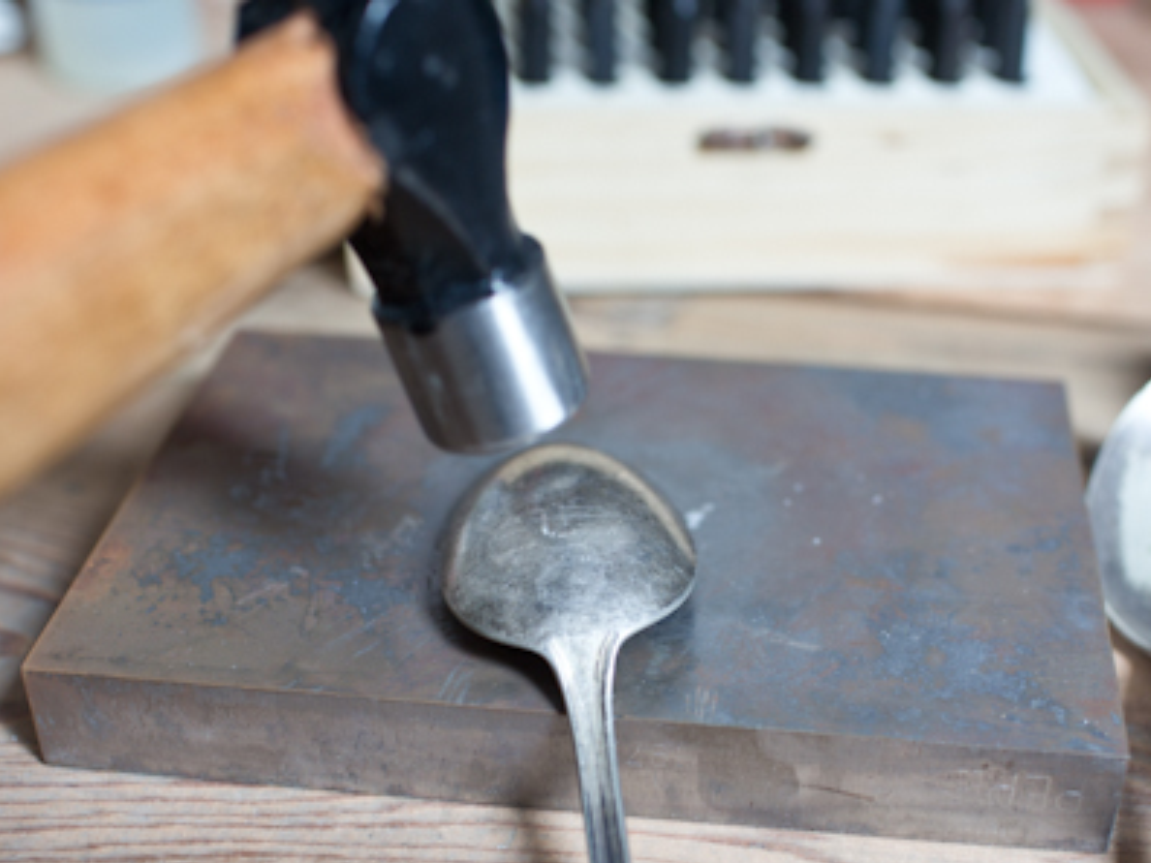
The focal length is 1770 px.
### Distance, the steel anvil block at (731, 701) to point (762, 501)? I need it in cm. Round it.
5 centimetres

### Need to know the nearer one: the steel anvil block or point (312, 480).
the steel anvil block

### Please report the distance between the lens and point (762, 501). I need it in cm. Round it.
29 centimetres

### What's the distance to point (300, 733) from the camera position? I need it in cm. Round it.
26 centimetres

